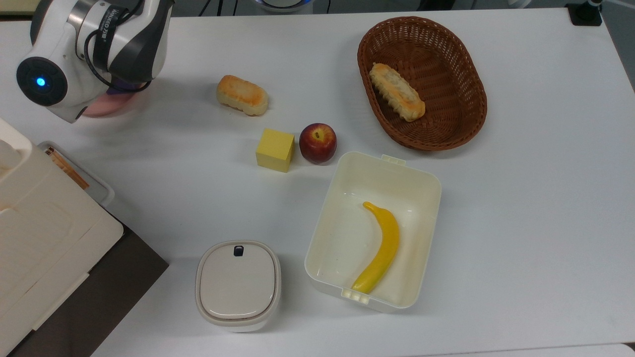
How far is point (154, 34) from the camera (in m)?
0.661
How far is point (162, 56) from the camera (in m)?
0.687
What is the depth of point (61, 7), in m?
0.625
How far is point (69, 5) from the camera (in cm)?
62.8
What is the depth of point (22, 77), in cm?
61.5
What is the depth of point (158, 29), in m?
0.666
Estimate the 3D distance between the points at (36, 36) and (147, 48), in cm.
15.4
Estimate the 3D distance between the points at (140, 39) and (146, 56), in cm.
2.5
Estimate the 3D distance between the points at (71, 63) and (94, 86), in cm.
6.9
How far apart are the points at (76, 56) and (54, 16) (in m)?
0.061
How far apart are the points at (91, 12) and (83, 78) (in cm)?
9.6
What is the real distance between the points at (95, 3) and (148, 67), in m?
0.113
